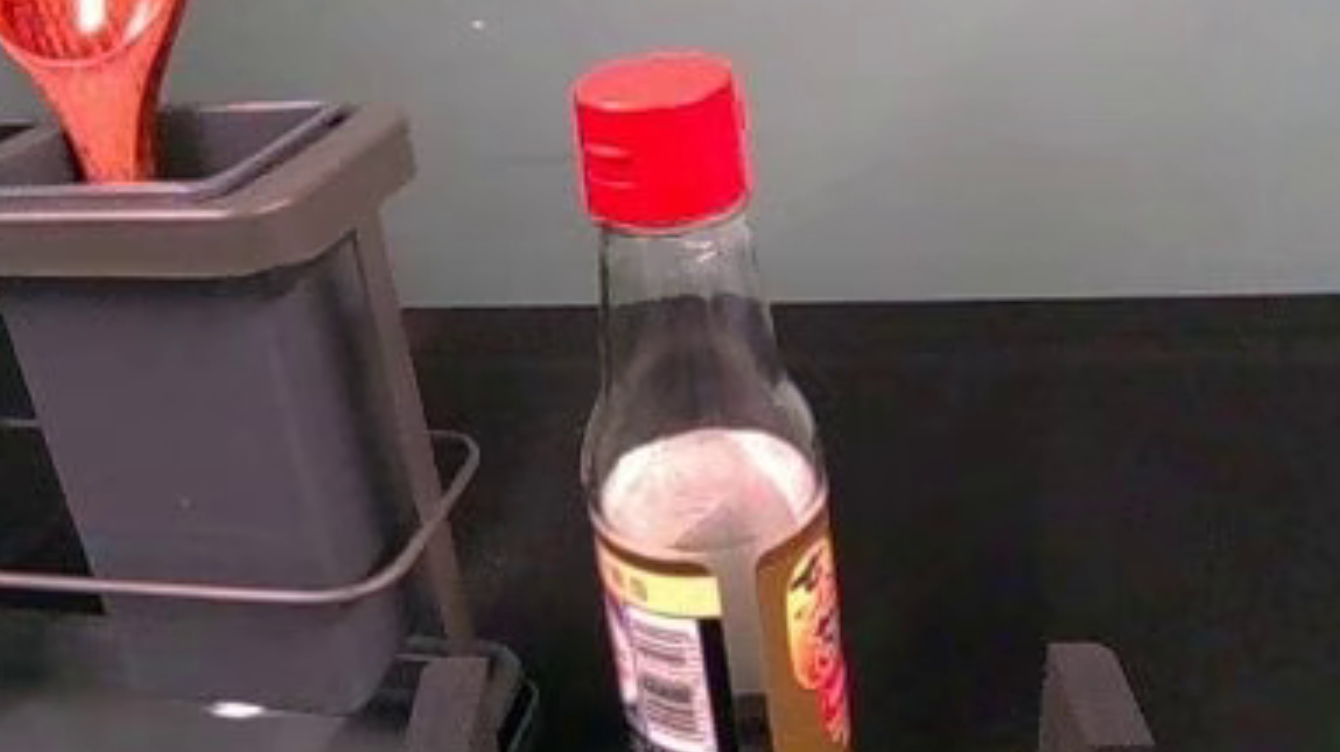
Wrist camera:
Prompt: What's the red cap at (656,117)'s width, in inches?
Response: 1.1 in

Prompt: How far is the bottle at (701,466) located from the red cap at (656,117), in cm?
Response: 6.5 cm

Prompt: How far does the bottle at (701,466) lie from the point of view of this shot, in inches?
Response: 9.9 in

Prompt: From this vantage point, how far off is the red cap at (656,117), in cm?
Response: 23.5 cm

